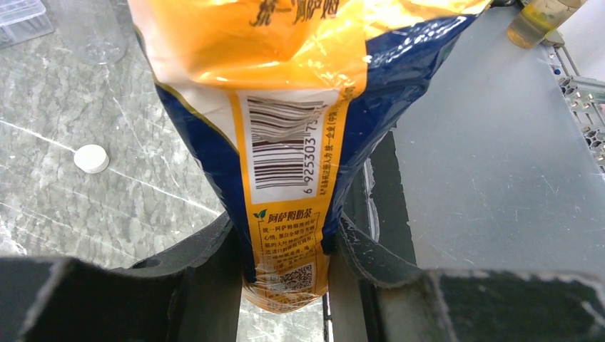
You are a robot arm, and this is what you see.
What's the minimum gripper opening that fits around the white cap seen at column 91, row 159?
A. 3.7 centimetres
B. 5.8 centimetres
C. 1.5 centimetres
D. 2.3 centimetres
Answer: A. 3.7 centimetres
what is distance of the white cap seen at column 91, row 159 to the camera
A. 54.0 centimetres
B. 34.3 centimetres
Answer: B. 34.3 centimetres
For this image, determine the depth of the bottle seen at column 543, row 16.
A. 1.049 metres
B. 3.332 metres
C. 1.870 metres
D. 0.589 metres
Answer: D. 0.589 metres
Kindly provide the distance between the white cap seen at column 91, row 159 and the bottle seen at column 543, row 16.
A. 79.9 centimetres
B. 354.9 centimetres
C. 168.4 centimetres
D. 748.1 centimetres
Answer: A. 79.9 centimetres
